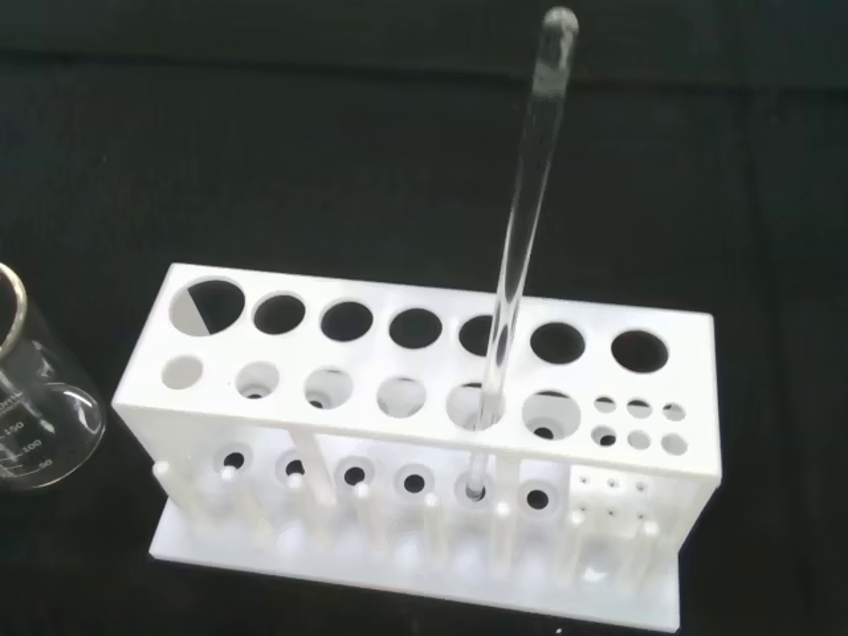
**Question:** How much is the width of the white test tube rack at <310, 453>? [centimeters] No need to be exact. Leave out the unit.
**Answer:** 13

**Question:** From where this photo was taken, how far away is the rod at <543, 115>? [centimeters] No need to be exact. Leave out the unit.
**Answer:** 19

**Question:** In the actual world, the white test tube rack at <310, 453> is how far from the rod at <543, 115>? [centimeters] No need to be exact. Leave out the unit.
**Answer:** 18

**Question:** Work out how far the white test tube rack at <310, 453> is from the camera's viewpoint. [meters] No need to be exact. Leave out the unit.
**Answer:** 0.32

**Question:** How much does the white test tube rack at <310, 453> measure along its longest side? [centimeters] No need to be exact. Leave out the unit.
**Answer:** 22

